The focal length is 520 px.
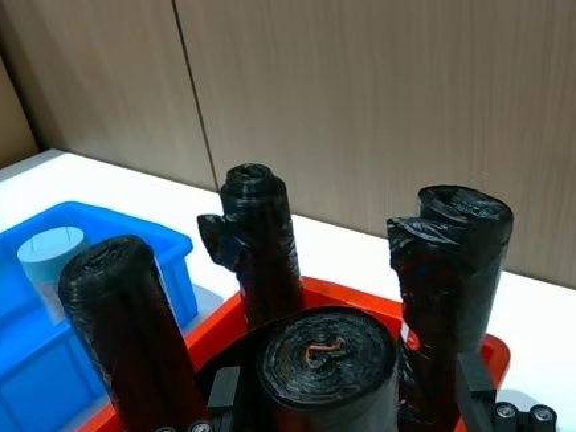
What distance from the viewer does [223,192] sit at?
12.05 inches

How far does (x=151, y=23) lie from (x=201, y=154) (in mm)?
157

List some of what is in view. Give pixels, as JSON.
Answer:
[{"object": "jar", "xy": [52, 264]}]

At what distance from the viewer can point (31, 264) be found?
1.341 feet

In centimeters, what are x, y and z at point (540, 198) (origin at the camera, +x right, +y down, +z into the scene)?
(20.1, -1.4, 39.6)

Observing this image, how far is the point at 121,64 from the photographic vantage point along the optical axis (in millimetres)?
661

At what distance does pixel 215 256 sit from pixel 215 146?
0.33m

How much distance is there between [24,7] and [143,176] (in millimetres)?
278

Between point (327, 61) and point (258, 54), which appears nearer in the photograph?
point (327, 61)

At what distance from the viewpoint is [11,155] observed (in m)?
0.86

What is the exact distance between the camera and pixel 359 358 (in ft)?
0.54

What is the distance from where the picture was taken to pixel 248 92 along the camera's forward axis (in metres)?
0.55

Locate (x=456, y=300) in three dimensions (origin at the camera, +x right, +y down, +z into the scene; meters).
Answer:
(0.078, 0.039, 0.235)

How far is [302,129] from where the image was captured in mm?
525

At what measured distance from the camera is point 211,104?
1.948ft

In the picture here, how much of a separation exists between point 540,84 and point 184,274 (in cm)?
30.9

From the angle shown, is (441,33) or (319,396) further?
(441,33)

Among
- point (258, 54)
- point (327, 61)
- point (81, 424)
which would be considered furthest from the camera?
point (258, 54)
